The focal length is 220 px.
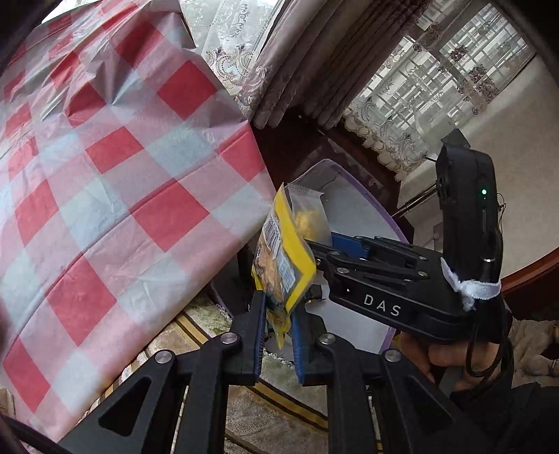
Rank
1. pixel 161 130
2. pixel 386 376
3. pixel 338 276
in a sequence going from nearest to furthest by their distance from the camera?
pixel 386 376 < pixel 338 276 < pixel 161 130

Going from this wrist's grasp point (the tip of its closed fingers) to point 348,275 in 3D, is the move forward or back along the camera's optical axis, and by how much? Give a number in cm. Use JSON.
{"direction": "back", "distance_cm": 1.8}

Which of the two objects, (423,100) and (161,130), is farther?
(423,100)

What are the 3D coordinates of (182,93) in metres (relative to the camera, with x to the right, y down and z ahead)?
(-0.105, -0.166, 0.183)

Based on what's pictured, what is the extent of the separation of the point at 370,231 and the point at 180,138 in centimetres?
37.7

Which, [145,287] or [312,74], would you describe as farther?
[312,74]

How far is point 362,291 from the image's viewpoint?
0.105m

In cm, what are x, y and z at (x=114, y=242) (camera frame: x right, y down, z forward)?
(-13.3, 0.1, 14.0)

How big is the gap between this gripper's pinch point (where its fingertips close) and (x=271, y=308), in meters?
0.013

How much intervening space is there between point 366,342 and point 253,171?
0.298 metres

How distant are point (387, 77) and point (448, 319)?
5.531 feet

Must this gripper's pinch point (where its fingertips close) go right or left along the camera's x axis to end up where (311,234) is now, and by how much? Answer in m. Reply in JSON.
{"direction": "right", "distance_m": 0.028}

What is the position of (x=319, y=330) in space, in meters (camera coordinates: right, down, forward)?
(0.019, 0.039, 0.086)

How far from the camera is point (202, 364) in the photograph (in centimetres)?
6.2

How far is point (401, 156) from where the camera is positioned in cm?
135.8

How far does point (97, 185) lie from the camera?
0.484 feet

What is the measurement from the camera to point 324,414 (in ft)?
0.354

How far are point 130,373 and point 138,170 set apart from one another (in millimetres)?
178

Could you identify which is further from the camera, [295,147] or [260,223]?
[295,147]

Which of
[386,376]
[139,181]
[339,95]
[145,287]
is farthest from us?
[339,95]

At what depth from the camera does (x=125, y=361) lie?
0.111 metres

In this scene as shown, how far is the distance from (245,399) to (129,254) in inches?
5.37

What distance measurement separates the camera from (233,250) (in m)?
0.189

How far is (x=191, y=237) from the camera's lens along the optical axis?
173mm

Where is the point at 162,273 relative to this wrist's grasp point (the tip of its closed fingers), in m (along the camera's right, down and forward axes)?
(-0.089, -0.010, 0.020)

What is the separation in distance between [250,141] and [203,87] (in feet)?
0.282

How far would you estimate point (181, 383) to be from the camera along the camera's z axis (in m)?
0.062
